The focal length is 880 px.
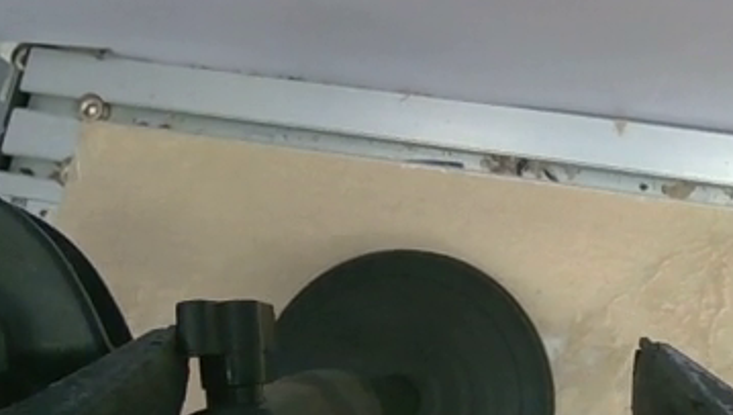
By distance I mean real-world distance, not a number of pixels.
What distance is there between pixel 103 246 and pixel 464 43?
168 mm

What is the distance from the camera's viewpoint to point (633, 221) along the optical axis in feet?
1.06

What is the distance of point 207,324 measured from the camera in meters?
0.14

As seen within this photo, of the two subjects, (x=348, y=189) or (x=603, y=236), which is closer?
(x=603, y=236)

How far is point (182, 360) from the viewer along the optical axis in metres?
0.14

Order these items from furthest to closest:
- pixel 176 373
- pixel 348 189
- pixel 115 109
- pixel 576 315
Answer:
pixel 115 109
pixel 348 189
pixel 576 315
pixel 176 373

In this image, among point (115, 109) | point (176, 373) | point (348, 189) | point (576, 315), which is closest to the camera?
point (176, 373)

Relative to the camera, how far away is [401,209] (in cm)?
34.5

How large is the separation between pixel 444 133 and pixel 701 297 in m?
0.12

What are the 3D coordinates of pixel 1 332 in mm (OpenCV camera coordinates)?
(-61, 21, 153)

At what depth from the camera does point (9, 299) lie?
15.4 centimetres

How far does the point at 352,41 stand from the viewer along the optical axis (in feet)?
1.10

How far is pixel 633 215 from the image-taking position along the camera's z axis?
325 mm

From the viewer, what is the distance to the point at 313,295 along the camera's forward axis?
328 mm

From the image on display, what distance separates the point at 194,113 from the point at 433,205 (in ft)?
0.37

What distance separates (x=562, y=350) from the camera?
319 millimetres

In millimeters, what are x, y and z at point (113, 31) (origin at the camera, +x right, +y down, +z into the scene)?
(-103, -73, 375)

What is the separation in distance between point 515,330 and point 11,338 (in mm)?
197

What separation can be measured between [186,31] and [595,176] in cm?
17.2

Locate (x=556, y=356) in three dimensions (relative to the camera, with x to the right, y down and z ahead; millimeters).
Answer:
(71, 55, 319)

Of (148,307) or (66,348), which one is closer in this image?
(66,348)

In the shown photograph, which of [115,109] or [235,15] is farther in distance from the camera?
[115,109]

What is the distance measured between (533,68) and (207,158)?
0.14 m
